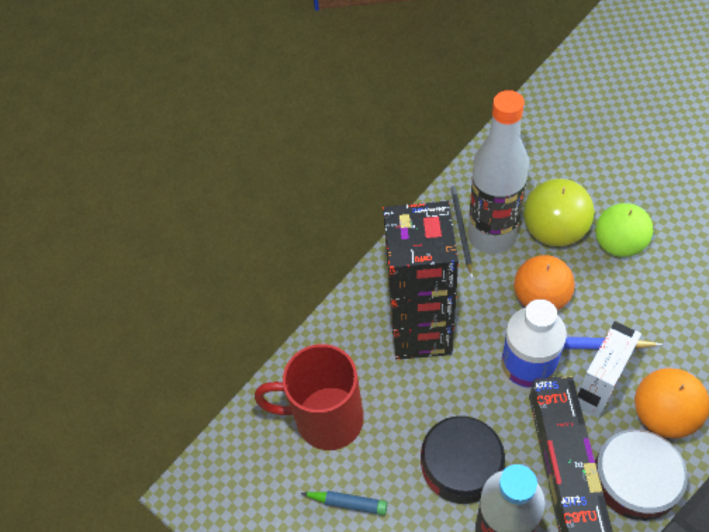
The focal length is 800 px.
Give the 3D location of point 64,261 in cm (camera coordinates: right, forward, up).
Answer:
(-77.5, 211.3, 1.3)

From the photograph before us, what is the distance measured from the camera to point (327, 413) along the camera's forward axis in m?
0.780

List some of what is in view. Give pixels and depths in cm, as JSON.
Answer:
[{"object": "bottle", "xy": [532, 345], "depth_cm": 80.7}, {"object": "can", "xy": [460, 458], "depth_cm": 81.6}, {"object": "box", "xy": [573, 482], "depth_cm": 78.5}]

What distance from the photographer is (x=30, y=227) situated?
7.165 feet

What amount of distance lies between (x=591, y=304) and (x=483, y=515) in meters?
0.326

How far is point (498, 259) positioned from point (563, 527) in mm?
331

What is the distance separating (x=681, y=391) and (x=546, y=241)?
237 mm

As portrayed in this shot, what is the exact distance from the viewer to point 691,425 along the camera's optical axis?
80.5 centimetres

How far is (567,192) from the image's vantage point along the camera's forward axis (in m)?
0.938

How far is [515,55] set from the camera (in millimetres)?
2398

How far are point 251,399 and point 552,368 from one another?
333mm

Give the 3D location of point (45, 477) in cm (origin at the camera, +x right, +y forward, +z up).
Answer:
(-70.0, 178.9, -48.0)

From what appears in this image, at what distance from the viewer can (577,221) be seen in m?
0.932

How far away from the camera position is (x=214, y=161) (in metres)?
2.263

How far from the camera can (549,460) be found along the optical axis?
811 millimetres
